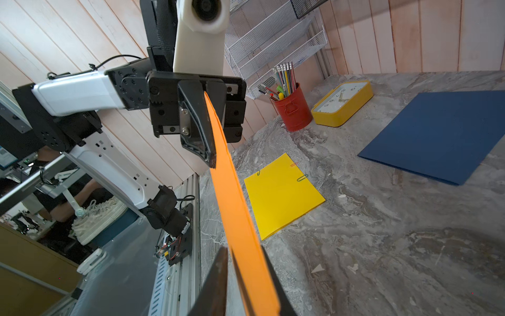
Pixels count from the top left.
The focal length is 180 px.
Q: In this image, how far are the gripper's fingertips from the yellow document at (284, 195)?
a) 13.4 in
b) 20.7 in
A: a) 13.4 in
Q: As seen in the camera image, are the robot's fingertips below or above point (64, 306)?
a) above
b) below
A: a) above
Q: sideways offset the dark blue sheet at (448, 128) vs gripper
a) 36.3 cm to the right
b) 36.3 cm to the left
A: a) 36.3 cm to the right
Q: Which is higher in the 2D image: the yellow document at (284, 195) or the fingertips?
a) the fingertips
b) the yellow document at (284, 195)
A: b) the yellow document at (284, 195)
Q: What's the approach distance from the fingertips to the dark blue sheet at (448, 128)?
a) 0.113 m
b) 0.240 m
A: b) 0.240 m
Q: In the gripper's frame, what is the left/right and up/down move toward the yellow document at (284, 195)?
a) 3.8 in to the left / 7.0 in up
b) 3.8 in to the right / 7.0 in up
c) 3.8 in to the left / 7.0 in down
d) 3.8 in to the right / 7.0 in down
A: d) 3.8 in to the right / 7.0 in down
